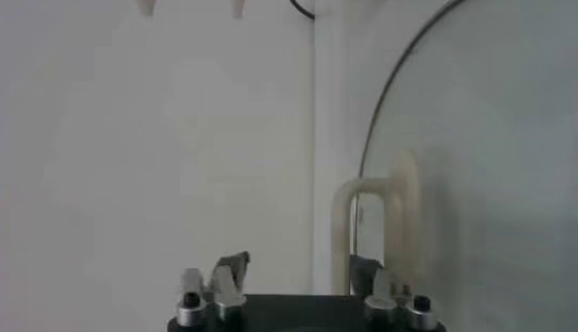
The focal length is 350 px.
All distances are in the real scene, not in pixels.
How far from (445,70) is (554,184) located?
91mm

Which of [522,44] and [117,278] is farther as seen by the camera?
[117,278]

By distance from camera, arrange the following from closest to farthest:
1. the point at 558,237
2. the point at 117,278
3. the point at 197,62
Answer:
the point at 558,237
the point at 117,278
the point at 197,62

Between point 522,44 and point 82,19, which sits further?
point 82,19

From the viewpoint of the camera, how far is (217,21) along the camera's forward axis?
1.782ft

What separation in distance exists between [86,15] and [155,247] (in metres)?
0.36

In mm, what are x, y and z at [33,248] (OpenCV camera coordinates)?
(-358, 116, 478)

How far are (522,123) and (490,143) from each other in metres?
0.02

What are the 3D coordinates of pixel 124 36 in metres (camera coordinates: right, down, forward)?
(-0.247, -0.193, 0.522)

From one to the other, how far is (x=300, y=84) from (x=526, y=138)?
42.4 cm

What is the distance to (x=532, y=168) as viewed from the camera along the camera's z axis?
144 millimetres

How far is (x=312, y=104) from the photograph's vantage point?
0.54 meters

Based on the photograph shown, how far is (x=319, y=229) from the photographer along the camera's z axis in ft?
1.61

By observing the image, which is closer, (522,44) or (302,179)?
(522,44)

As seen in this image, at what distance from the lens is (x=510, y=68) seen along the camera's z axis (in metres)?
0.16

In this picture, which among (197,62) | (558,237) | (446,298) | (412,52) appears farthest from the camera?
(197,62)

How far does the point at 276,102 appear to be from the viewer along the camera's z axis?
1.777ft

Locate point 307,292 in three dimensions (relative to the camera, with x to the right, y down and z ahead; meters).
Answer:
(0.027, 0.190, 0.521)

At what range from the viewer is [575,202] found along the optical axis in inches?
5.09

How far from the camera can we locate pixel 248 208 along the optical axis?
0.52 meters

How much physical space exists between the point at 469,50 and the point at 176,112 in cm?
43.0

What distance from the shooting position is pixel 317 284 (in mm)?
498

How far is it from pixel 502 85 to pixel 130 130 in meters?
0.48
